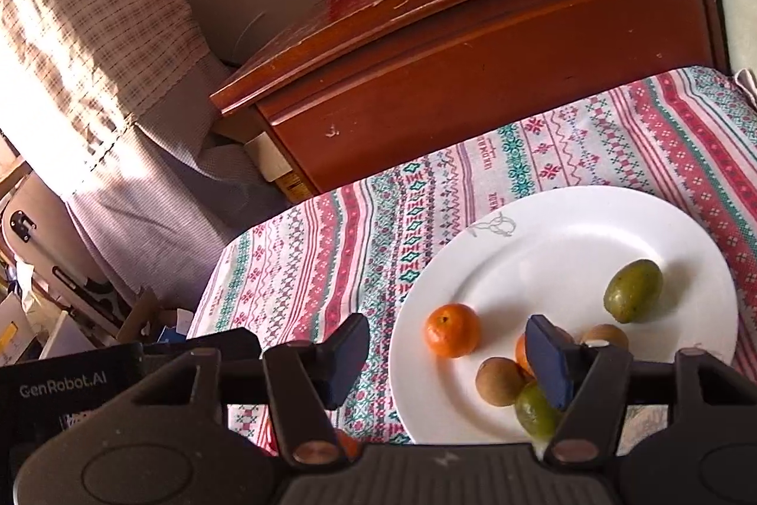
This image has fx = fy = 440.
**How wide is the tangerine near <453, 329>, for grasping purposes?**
The width of the tangerine near <453, 329> is 3.5 cm.

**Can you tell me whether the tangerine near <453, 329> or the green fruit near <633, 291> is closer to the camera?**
Between the tangerine near <453, 329> and the green fruit near <633, 291>, the lens is nearest to the green fruit.

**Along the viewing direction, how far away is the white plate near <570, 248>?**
Measured from the camera, the white plate near <570, 248> is 27.5 cm away.

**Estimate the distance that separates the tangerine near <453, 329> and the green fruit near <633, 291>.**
The direct distance between the tangerine near <453, 329> and the green fruit near <633, 291> works out to 10.1 cm.

